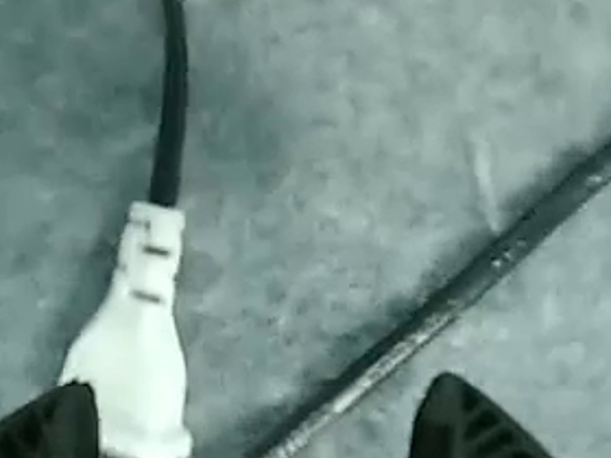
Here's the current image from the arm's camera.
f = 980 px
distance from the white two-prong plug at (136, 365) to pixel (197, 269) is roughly 1.9 centimetres
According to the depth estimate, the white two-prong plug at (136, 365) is 15.5 centimetres from the camera.
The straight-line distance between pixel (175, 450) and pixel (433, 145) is 6.5 centimetres.
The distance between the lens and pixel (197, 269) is 16.1 centimetres.
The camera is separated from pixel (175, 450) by 15.9 centimetres.
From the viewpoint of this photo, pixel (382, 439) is 16.6 centimetres away.
